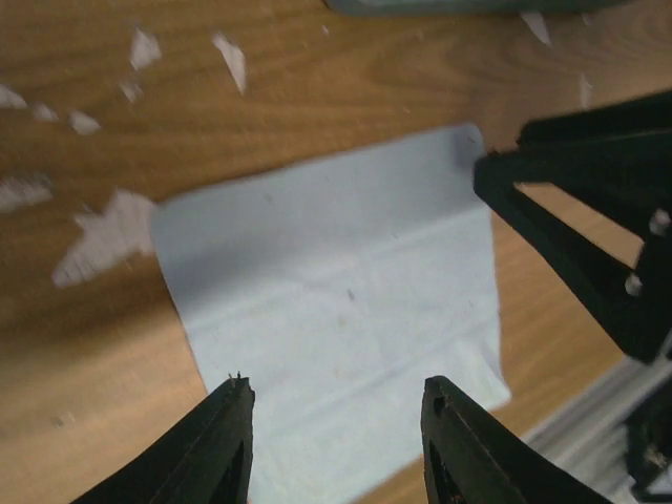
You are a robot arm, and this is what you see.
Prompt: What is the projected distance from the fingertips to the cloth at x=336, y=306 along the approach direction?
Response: 0.059 m

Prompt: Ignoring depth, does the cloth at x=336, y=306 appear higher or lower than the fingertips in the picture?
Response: higher

